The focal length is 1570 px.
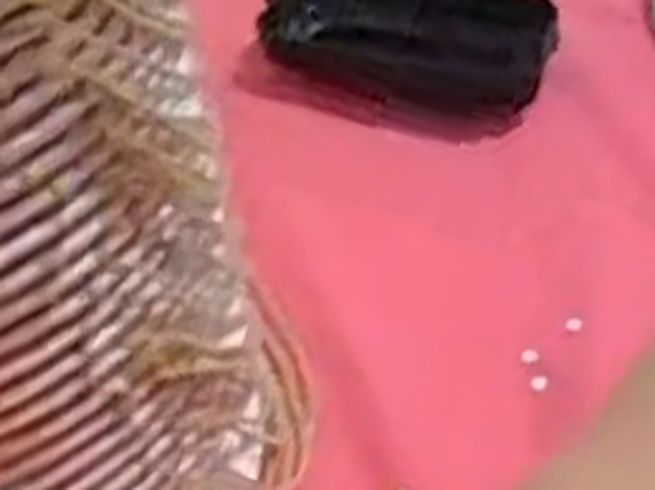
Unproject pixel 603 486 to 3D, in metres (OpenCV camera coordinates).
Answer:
(0.055, 0.048, 0.307)

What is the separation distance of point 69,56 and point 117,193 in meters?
0.040

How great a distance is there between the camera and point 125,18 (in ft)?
1.057

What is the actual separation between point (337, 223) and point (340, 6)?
86 mm

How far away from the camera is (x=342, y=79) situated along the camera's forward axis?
598 mm

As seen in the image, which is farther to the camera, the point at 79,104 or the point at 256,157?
the point at 256,157

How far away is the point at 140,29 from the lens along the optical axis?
331 millimetres

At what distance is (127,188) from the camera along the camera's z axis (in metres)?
0.344

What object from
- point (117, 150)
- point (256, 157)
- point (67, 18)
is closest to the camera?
point (67, 18)

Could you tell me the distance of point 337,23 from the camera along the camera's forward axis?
60.5 cm

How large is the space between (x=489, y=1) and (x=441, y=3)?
0.061 feet

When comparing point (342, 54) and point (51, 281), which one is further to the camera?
point (342, 54)

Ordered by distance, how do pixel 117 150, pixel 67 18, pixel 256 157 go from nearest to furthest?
pixel 67 18 < pixel 117 150 < pixel 256 157

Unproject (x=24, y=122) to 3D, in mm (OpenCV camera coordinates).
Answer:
(-59, -24, 311)

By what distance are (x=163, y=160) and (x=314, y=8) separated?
0.864ft

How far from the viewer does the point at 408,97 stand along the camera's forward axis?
0.597 meters

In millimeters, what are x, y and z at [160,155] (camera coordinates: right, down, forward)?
(-37, -20, 355)

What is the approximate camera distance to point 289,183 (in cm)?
59.0

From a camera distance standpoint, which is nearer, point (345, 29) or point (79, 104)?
point (79, 104)

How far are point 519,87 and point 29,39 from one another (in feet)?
1.045

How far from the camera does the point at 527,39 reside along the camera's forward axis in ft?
1.927

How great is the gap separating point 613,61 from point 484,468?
0.163 m

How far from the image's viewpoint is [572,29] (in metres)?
0.587
